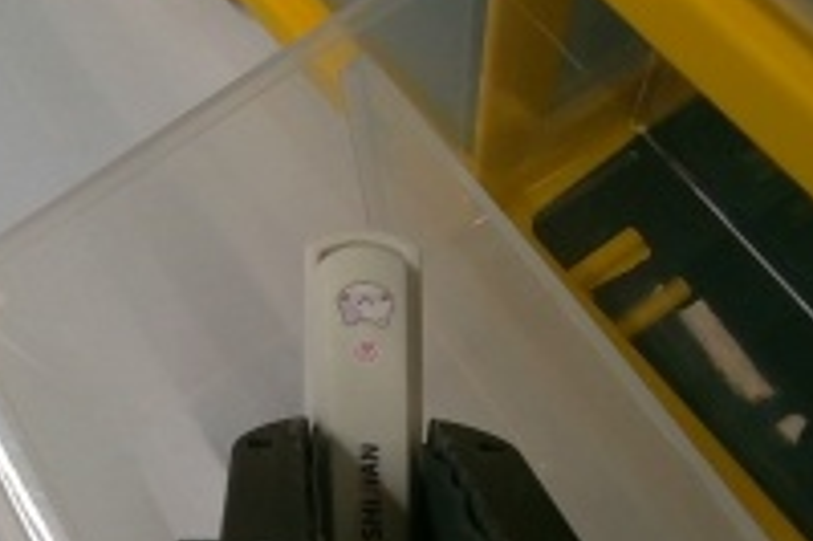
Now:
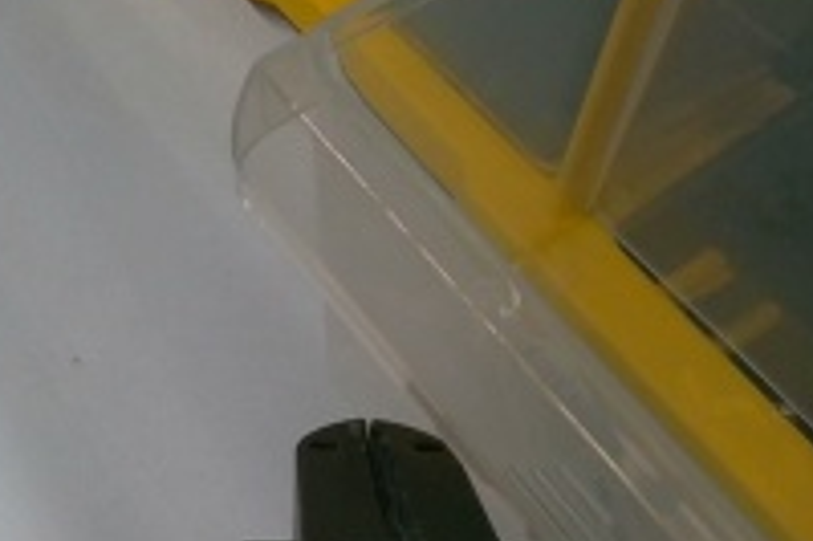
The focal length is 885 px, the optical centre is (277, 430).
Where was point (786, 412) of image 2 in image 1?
[682, 393]
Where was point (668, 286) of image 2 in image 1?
[573, 273]
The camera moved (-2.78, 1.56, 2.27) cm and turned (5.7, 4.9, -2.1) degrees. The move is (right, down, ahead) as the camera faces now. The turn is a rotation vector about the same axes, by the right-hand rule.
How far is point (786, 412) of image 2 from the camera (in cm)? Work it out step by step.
Match in image 1: (682, 393)
Lens distortion: small
Corrected for the turn = (682, 393) rotated by (-5.7, -4.9, 2.1) degrees = (594, 494)
Parallax in x = 594 - 786 = -192 px
Pixels from centre = 594 - 277 = 317 px
Depth = (focal length * move right - pixels from centre * move ahead) / parallax = (885 * (-2.78) - 317 * 2.27) / (-192) = (-2460.3 - 719.59) / (-192) = -3179.89 / (-192) = 16.6 cm
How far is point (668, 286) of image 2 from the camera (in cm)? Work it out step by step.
Match in image 1: (573, 273)
Lens distortion: small
Corrected for the turn = (573, 273) rotated by (-5.7, -4.9, 2.1) degrees = (492, 374)
Parallax in x = 492 - 668 = -176 px
Pixels from centre = 492 - 277 = 215 px
Depth = (focal length * move right - pixels from centre * move ahead) / parallax = (885 * (-2.78) - 215 * 2.27) / (-176) = (-2460.3 - 488.05) / (-176) = -2948.35 / (-176) = 16.8 cm
